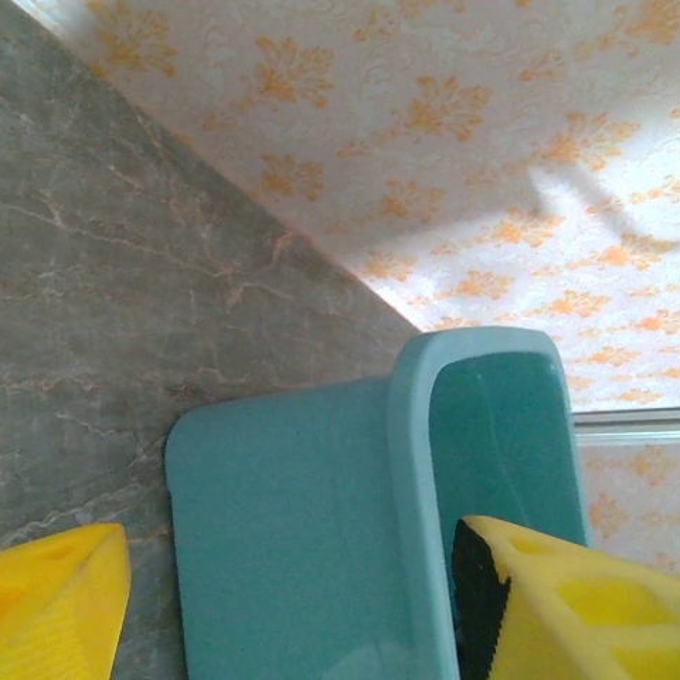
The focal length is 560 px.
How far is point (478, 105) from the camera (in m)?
0.333
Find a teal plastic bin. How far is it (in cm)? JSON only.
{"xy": [318, 499], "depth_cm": 24.4}
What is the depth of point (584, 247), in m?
0.448
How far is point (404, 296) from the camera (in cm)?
56.4
